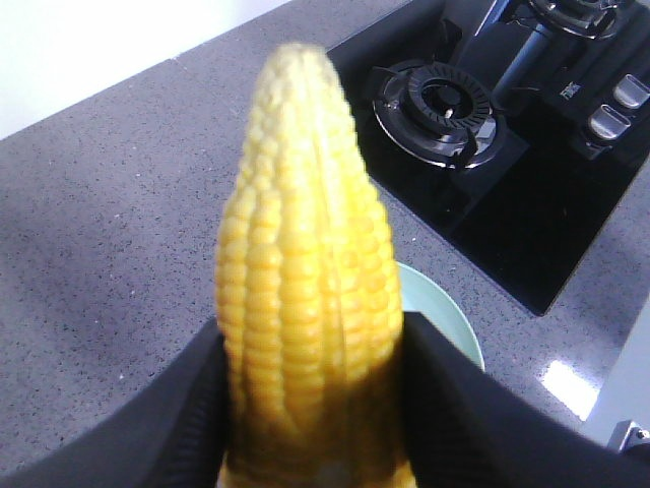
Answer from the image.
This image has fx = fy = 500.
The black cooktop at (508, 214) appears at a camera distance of 59.1 cm.
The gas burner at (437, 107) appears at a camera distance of 62.1 cm.
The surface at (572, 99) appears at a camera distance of 73.0 cm.
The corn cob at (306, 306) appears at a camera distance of 9.6 cm.
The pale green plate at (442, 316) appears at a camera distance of 48.4 cm.
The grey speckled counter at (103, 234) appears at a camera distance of 47.4 cm.
